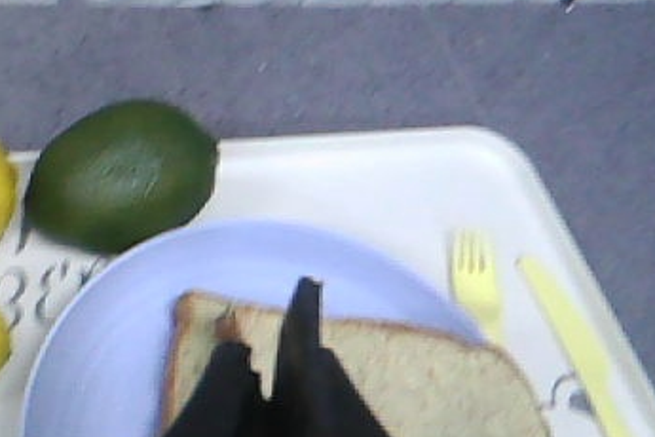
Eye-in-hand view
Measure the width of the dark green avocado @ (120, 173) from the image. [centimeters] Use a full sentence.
From the image, the width of the dark green avocado @ (120, 173) is estimated at 5.8cm.

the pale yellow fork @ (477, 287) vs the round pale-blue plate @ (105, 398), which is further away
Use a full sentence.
Of the pale yellow fork @ (477, 287) and the round pale-blue plate @ (105, 398), the one sitting further away is the pale yellow fork.

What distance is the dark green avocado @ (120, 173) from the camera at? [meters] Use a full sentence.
The range from the camera to the dark green avocado @ (120, 173) is 0.389m.

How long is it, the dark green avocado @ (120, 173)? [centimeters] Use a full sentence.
The physical length of the dark green avocado @ (120, 173) comes to roughly 8.8cm.

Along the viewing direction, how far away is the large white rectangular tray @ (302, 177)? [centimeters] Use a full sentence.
The distance from the camera to the large white rectangular tray @ (302, 177) is 49.4cm.

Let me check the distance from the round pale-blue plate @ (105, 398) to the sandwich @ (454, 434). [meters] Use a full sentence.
A string stretched from the round pale-blue plate @ (105, 398) to the sandwich @ (454, 434) would measure 0.146m.

